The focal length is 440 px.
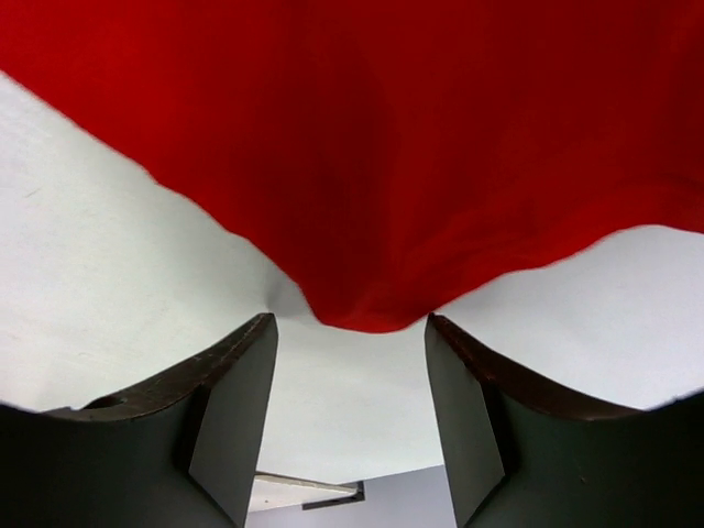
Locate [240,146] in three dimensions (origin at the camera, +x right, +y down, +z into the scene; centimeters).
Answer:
(-2.4, -2.5, 9.5)

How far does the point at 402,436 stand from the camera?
29.4 cm

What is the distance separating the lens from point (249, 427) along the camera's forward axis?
112mm

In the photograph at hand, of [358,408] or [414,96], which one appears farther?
[358,408]

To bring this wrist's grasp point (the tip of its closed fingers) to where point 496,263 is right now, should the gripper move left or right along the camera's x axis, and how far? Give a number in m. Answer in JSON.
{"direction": "right", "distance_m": 0.045}

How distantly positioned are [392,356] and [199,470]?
0.120m

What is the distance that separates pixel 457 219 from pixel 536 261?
1.35 inches

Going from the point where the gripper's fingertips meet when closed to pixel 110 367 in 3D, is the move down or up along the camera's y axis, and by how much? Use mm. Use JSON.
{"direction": "down", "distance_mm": 26}

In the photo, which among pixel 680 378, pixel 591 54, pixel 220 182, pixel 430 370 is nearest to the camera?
pixel 591 54

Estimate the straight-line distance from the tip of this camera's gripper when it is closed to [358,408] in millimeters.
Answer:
114

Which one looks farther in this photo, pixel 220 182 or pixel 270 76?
pixel 220 182

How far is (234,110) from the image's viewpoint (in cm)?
8.7

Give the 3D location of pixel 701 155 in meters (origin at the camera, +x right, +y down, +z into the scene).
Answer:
(0.081, -0.024, 0.098)

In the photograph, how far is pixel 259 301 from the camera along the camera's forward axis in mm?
148

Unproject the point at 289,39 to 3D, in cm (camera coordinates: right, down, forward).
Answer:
(-1.0, -4.0, 7.7)

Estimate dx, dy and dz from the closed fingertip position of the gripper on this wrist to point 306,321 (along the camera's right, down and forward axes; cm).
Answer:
(-1.6, 0.1, 1.2)

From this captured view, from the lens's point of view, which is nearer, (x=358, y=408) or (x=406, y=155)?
(x=406, y=155)

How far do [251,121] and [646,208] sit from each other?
0.102 m

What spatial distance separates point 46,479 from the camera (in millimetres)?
45

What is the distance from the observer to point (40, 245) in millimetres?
120

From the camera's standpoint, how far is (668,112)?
0.296ft

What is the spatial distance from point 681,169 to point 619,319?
0.085 metres

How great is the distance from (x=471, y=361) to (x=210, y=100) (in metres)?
0.077

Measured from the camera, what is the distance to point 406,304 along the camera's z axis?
0.147 meters

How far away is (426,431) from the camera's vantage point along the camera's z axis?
288 millimetres

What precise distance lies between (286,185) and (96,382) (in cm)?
15.9

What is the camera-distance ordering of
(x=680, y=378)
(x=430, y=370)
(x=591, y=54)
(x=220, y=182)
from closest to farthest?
(x=591, y=54)
(x=220, y=182)
(x=430, y=370)
(x=680, y=378)
